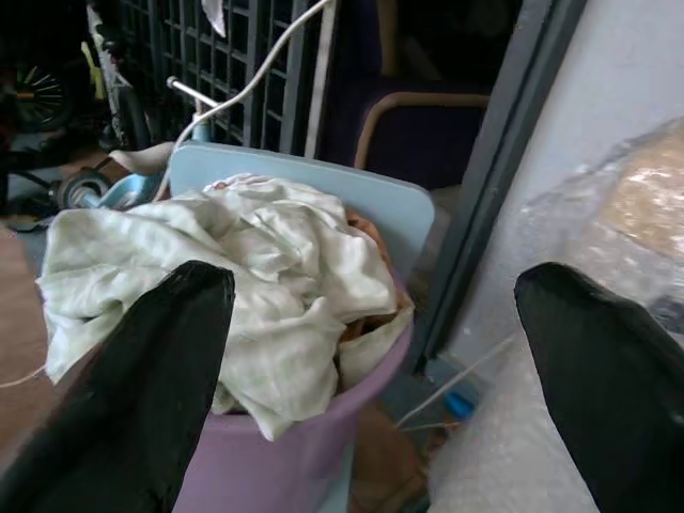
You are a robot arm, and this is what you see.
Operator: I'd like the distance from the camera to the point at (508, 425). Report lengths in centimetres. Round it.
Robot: 30 centimetres
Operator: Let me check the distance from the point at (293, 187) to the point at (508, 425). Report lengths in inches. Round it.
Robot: 15 inches
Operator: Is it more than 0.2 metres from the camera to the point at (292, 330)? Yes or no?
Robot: yes
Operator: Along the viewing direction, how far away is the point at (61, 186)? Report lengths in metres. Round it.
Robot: 1.34 metres
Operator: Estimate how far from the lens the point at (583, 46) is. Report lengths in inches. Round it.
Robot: 28 inches
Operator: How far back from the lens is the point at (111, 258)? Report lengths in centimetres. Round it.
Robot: 37 centimetres
